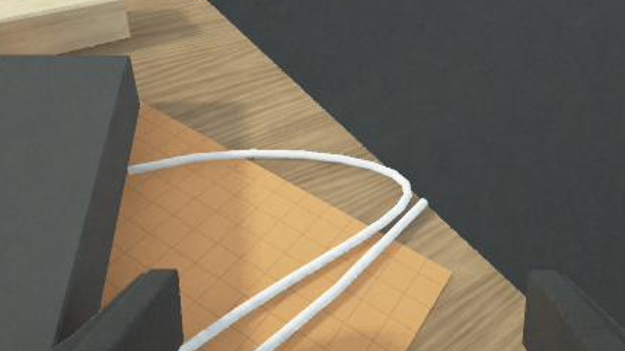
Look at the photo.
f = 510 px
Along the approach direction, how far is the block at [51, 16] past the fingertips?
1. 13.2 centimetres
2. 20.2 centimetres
1
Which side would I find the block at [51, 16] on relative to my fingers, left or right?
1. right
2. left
2
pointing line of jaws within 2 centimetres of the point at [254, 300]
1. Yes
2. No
2
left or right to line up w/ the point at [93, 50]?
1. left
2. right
1
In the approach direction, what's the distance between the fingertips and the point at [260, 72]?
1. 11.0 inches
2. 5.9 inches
2
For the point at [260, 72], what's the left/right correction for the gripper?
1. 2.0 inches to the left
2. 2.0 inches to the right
1
